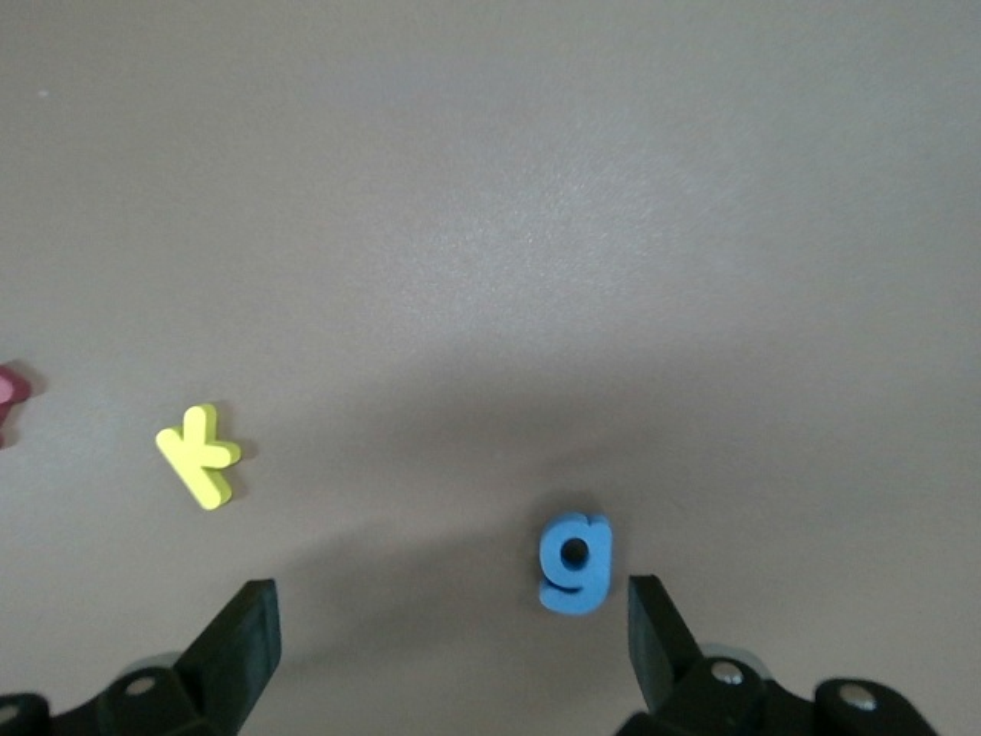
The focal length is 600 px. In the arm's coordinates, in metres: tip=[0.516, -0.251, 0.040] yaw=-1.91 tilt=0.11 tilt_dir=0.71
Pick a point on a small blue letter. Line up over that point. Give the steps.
Small blue letter: at (577, 540)
Going straight down, the gripper lands at: (474, 531)
Offset right in the picture ≈ 0.036 m
Offset up in the picture ≈ -0.001 m
Picture right, in the arm's axes = (cos(yaw), sin(yaw)) = (cos(-1.91), sin(-1.91)) = (-0.333, -0.943)
Picture up, in the arm's axes = (-sin(yaw), cos(yaw)) = (0.943, -0.333)
Move = offset right × picture right + offset up × picture up = 0.036 × (-0.333, -0.943) + (-0.001) × (0.943, -0.333) = (-0.013, -0.034) m
Goal = tip + move = (0.516, -0.251) + (-0.013, -0.034) = (0.503, -0.285) m
Distance to move = √((-0.013)² + (-0.034)²) = 0.036 m
Lined up before the move (within 0.02 m)? 0.036 ≥ 0.02, so no
